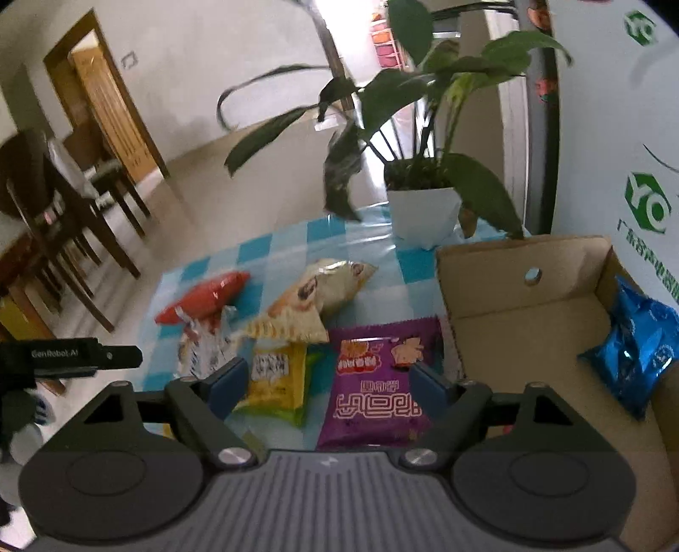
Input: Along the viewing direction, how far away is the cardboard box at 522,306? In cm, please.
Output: About 26 centimetres
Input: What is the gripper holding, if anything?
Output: Nothing, its jaws are open
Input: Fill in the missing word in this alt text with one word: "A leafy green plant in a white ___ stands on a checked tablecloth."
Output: Pot
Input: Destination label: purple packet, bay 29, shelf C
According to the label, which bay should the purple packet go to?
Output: The purple packet should go to bay 29.
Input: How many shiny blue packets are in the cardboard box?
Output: There is one shiny blue packet in the cardboard box.
